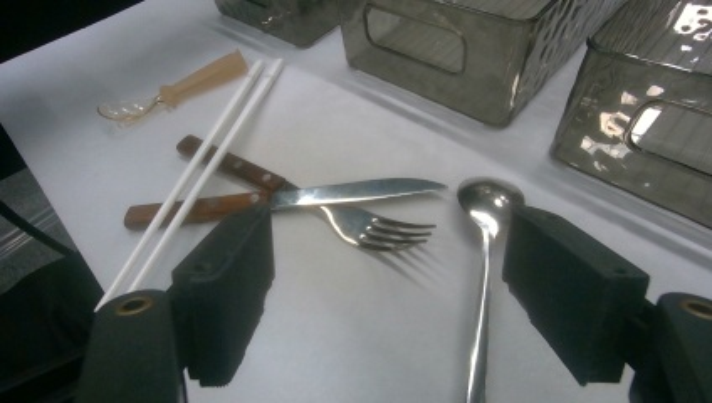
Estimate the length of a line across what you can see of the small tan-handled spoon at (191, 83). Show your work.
Real span ≈ 12.4 cm
Edge pixels: (107, 117), (246, 62)
Span in pixels = sqrt((246 - 107)^2 + (117 - 62)^2) = 149 px
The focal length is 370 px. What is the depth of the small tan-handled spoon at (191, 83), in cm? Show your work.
Depth = focal length * real span / span in pixels = 370 * 12.4 / 149 = 30.8 cm
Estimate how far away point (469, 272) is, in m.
0.191
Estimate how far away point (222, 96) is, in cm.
31.6
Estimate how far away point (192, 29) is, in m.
0.398
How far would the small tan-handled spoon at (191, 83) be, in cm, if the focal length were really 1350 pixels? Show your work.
Depth = focal length * real span / span in pixels = 1350 * 12.4 / 149 = 112.3 cm
